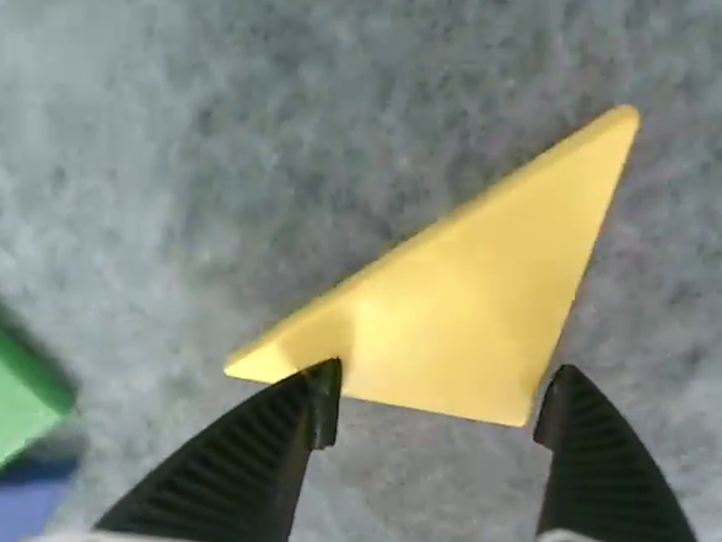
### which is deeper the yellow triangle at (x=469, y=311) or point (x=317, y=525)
Point (x=317, y=525)

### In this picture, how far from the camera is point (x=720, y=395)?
118 millimeters

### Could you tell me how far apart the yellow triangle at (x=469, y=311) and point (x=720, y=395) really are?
58 millimeters

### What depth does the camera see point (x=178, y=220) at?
106 millimeters

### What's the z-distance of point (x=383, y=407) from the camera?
124 millimeters

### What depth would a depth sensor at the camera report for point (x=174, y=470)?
88 millimeters

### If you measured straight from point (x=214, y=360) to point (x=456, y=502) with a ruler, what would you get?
68 millimeters

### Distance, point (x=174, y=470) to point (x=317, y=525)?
66 millimeters

